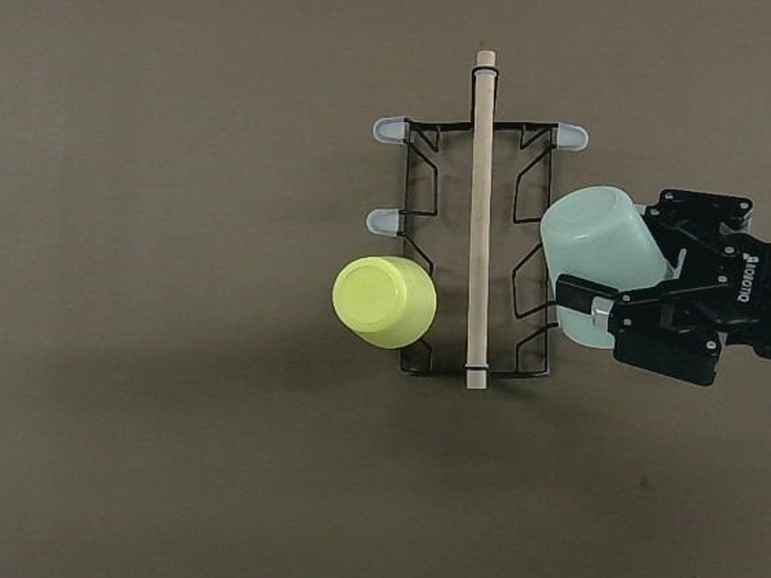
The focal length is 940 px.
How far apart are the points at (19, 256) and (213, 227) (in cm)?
17.5
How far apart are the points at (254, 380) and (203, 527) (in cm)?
13.5
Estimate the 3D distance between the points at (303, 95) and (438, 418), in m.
0.32
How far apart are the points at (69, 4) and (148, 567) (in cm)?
51.9
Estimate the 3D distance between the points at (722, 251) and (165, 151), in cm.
54.2
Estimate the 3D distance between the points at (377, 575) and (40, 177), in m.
0.47
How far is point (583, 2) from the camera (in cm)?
88.4
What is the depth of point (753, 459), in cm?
83.9
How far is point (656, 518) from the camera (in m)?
0.83
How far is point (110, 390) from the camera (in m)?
0.84
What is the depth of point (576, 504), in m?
0.83
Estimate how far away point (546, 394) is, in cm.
84.3
